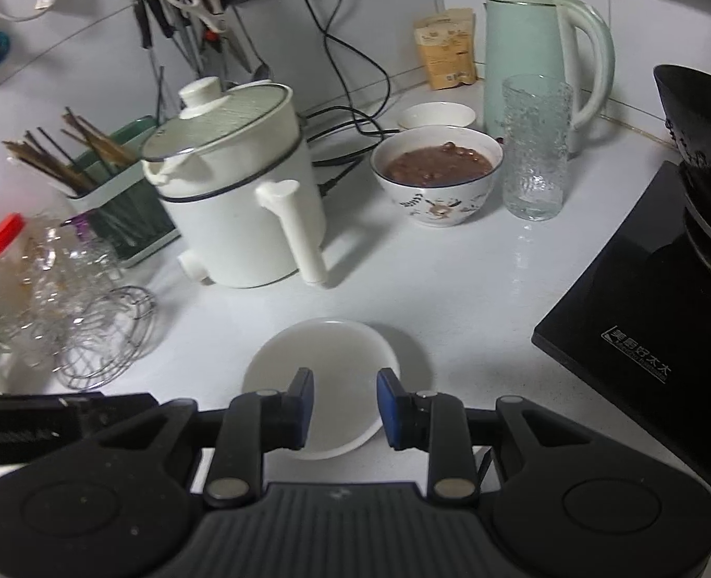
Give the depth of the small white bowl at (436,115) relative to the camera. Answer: 52.8 cm
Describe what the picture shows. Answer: A black two-fingered gripper is held over a white plate on a kitchen counter, with a lidded white pot, a patterned bowl of reddish-brown food, a clear glass, a pale green jug and a black cooktop around it.
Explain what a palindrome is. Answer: A palindrome is a word or phrase that reads the same forwards and backwards, such as "level".
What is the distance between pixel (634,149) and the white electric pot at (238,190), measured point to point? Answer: 60.8 cm
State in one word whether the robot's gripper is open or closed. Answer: Open
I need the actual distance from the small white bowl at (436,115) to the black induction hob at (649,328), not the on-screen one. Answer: 41.4 cm
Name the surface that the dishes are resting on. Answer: A white kitchen counter
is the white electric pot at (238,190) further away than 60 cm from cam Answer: no
